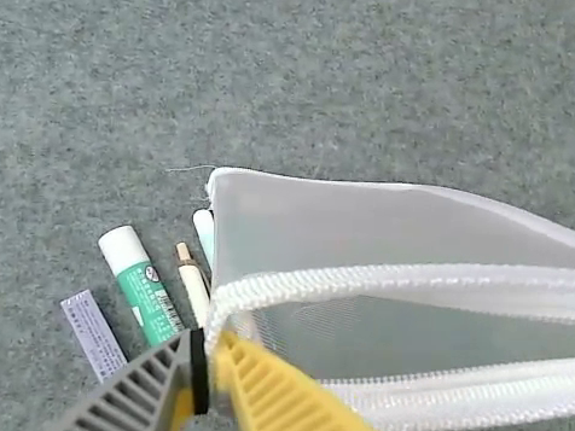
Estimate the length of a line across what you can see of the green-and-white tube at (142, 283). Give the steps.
True size ≈ 1.9 cm
Edges: (123, 293), (157, 276)
Apparent size = √((157 − 123)² + (293 − 276)²) = 38 px
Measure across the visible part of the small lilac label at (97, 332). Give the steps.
True size ≈ 1.6 cm
Edges: (79, 342), (109, 326)
Apparent size = √((109 − 79)² + (342 − 326)²) = 34 px
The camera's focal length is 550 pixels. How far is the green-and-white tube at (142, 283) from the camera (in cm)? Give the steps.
Depth = focal length × true size ÷ apparent size = 550 × 1.9 ÷ 38 = 27.5 cm
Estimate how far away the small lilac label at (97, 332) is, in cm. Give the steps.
Depth = focal length × true size ÷ apparent size = 550 × 1.6 ÷ 34 = 25.9 cm
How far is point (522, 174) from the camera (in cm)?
36.7
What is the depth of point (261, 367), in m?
0.112
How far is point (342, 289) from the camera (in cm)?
13.6
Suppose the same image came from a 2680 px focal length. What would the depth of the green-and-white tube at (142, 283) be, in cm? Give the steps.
Depth = focal length × true size ÷ apparent size = 2680 × 1.9 ÷ 38 = 134.0 cm
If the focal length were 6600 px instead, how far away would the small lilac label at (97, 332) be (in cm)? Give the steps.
Depth = focal length × true size ÷ apparent size = 6600 × 1.6 ÷ 34 = 310.6 cm
